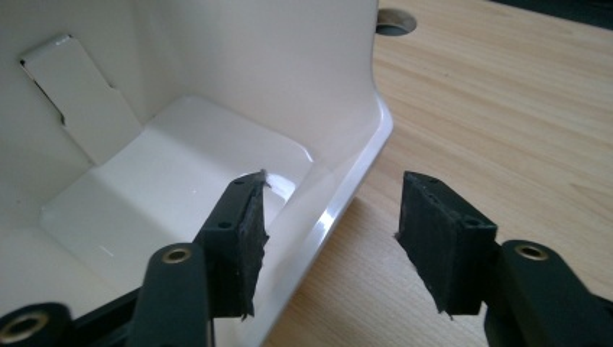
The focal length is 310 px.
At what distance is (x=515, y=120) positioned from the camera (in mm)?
218

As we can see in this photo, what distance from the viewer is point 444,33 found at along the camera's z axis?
28.0cm

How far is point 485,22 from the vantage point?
29.0 cm

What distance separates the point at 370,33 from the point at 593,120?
7.64 inches

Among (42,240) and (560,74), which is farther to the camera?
(560,74)

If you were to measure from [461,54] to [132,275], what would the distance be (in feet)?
0.942

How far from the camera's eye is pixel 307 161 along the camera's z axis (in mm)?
200

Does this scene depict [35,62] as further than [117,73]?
No

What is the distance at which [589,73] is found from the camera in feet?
0.805

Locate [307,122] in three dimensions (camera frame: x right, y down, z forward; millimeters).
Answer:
(1, -32, 190)

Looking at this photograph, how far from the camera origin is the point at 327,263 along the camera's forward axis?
16.1 cm

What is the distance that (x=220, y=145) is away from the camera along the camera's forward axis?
0.208 metres

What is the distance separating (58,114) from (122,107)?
0.114ft

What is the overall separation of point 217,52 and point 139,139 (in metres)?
0.080

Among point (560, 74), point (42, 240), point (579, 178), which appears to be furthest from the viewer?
point (560, 74)

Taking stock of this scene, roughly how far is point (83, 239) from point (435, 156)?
0.213 meters

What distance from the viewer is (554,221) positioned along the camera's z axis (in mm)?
173

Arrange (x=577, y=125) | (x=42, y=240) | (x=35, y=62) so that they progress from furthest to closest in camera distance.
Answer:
(x=577, y=125) > (x=42, y=240) > (x=35, y=62)

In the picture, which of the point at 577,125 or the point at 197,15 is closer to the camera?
the point at 197,15

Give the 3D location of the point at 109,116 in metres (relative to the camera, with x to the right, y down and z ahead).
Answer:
(-0.120, -0.035, 0.190)

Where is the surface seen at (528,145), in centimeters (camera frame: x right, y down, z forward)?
(14.7, -1.9, 20.5)

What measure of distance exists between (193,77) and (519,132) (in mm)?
227

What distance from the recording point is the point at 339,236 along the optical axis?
170 millimetres
